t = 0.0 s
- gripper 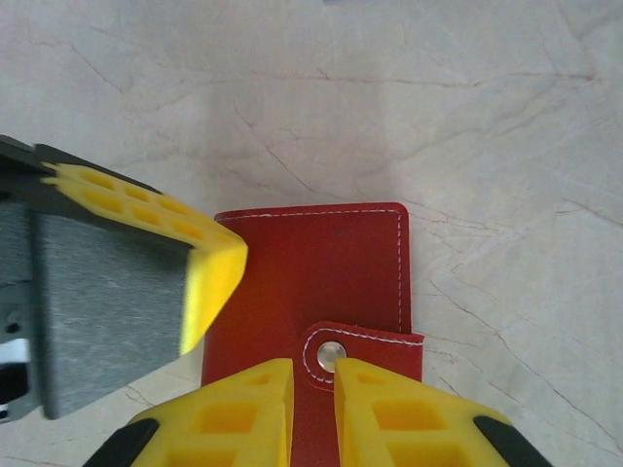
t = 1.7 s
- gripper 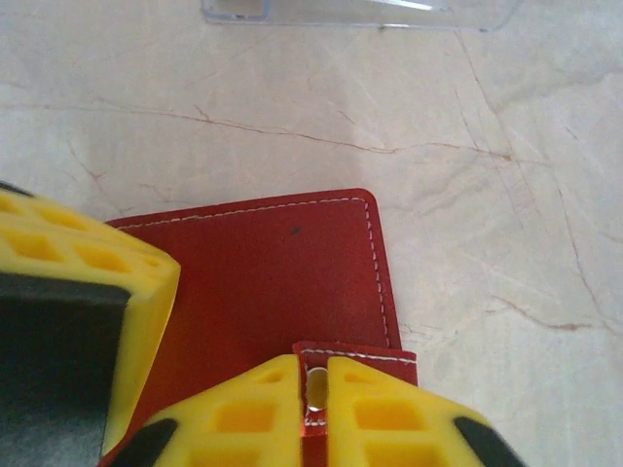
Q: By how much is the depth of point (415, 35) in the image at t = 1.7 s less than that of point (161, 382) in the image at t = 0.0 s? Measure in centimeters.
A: 3.6 centimetres.
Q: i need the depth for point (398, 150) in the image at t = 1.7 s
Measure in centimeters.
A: About 12.2 centimetres.
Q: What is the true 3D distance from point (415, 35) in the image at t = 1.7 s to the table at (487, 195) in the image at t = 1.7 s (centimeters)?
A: About 6.0 centimetres.
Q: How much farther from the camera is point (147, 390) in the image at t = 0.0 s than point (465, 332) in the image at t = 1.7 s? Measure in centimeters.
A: 5.7 centimetres.
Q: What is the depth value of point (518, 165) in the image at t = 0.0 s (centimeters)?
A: About 13.5 centimetres.
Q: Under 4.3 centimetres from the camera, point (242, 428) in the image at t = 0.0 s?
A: No.
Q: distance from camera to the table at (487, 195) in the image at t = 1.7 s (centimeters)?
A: About 11.9 centimetres.
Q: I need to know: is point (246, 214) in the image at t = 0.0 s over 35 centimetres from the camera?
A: No.
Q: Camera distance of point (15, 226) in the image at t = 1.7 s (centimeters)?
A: About 6.4 centimetres.
